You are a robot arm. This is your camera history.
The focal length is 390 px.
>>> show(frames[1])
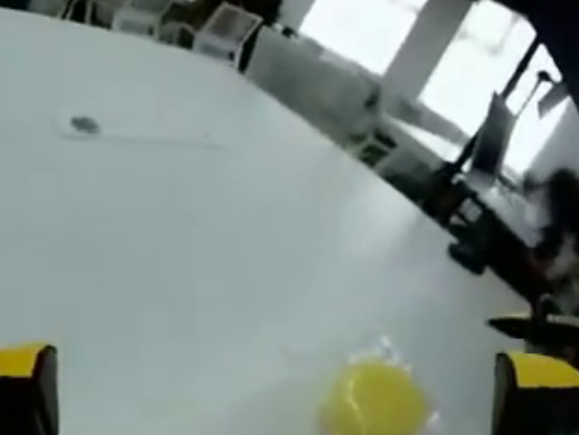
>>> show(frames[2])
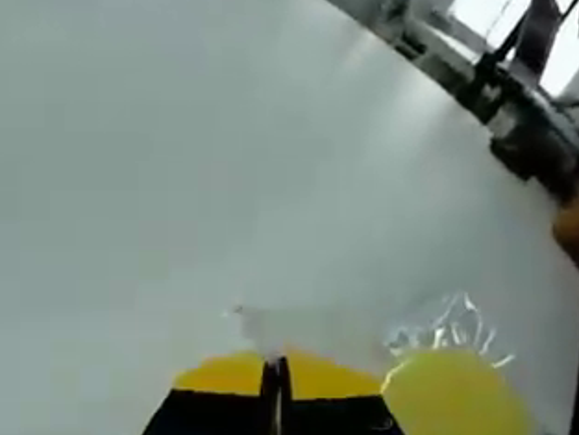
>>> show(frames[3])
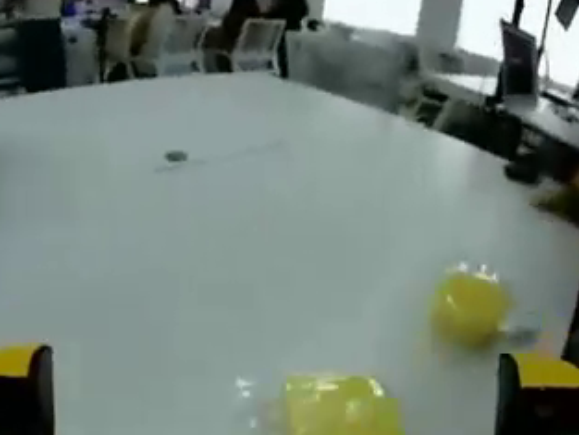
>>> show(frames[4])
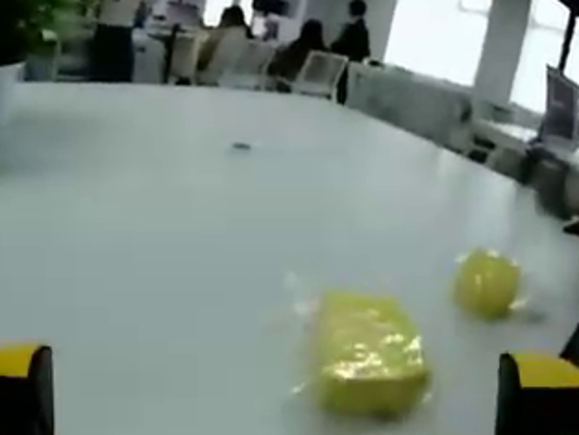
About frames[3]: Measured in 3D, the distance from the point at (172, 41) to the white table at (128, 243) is 2583 mm.
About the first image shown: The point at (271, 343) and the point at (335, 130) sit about 888 mm from each other.
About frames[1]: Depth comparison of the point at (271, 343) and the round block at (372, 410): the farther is the point at (271, 343).
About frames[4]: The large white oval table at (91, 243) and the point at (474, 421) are 366 mm apart.
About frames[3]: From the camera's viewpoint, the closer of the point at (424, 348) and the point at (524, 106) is the point at (424, 348).
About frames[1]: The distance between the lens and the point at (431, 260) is 668 mm.
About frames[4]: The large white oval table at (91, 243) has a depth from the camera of 343 mm.
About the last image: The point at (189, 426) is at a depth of 211 mm.
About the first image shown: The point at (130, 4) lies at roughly 2214 mm from the camera.
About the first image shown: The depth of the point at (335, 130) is 1122 mm.
